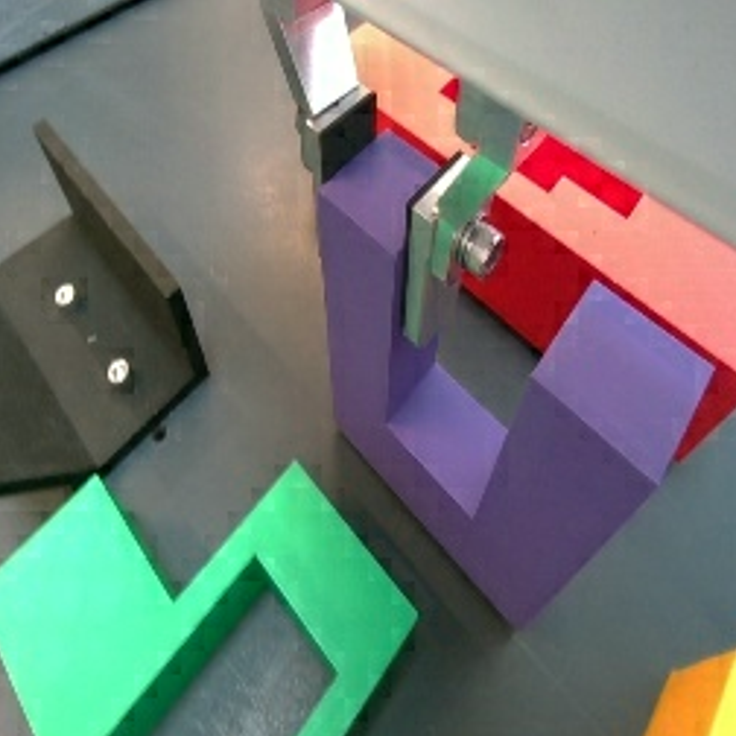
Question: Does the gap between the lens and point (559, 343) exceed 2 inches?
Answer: Yes.

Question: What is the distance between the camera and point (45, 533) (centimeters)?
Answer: 15.7

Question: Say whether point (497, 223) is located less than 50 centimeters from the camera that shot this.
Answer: Yes.

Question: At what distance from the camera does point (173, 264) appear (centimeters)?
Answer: 25.1

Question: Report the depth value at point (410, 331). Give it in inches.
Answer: 5.9

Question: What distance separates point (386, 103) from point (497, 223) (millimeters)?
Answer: 73

